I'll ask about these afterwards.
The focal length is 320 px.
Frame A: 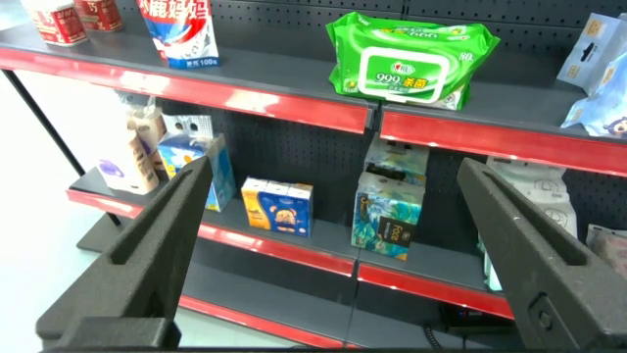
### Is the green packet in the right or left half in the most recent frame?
Right

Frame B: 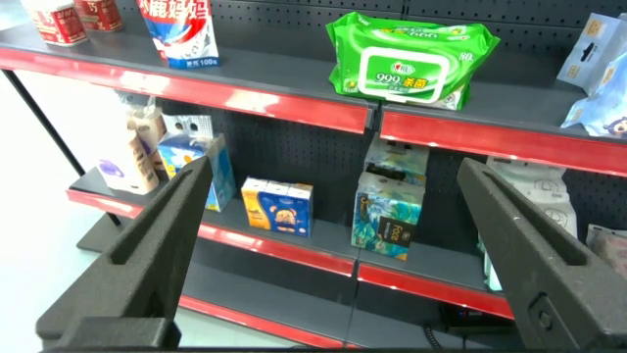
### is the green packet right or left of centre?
Right

